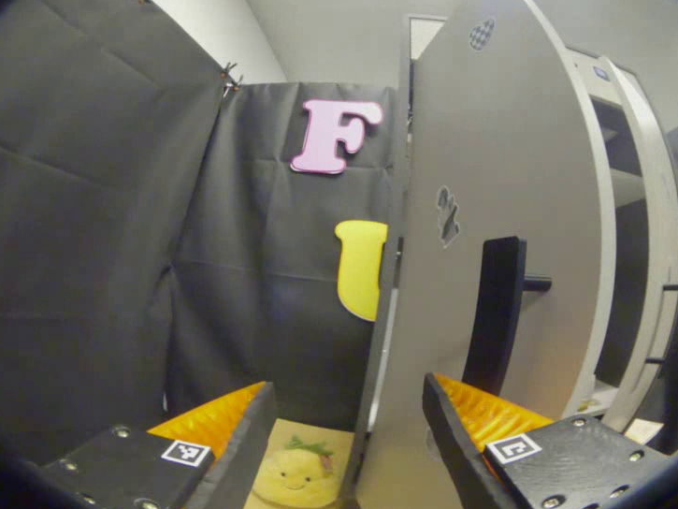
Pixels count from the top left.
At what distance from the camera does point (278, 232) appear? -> 1.029 metres
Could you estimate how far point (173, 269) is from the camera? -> 0.965 metres
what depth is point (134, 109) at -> 0.679 metres
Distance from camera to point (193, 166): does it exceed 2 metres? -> No
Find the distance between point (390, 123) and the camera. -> 1.109 metres
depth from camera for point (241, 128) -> 1.114 metres
